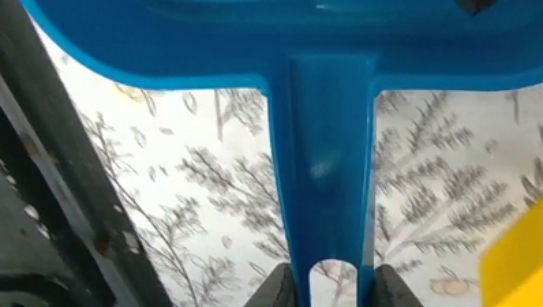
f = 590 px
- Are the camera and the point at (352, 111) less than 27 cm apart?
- Yes
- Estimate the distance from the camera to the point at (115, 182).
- 20.2 cm from the camera.
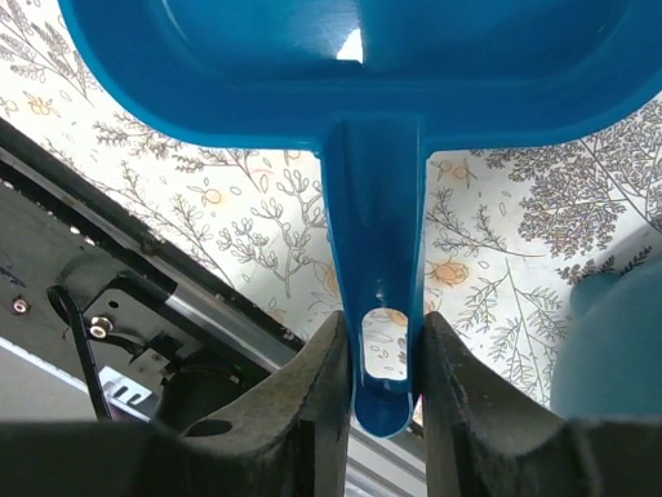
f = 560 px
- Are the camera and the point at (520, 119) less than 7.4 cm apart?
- No
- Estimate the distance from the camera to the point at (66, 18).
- 10.5 cm from the camera.
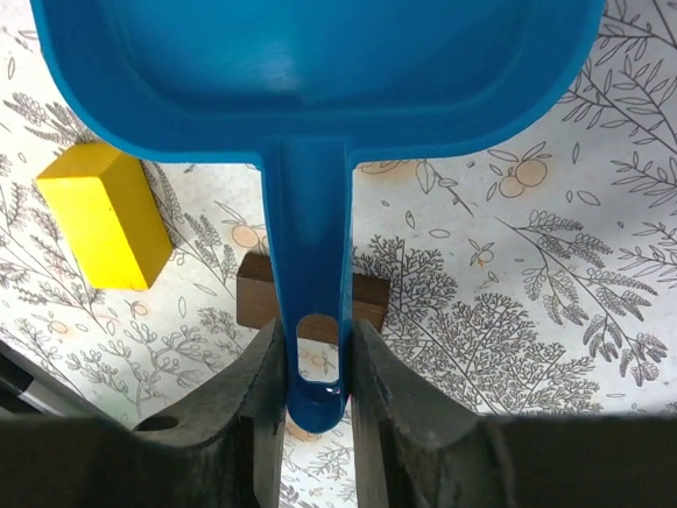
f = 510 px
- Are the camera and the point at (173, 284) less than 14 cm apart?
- No
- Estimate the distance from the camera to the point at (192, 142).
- 11.7 cm from the camera.
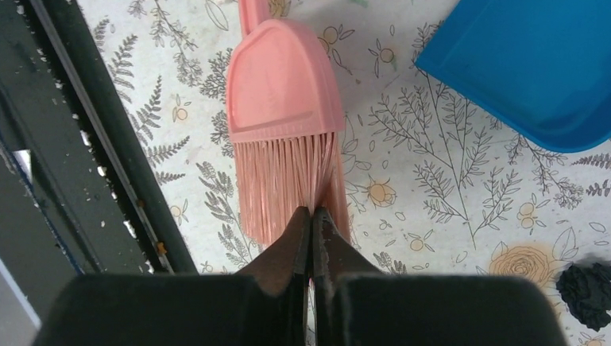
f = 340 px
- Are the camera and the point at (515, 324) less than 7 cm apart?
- Yes
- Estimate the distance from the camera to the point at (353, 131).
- 22.6 cm from the camera.
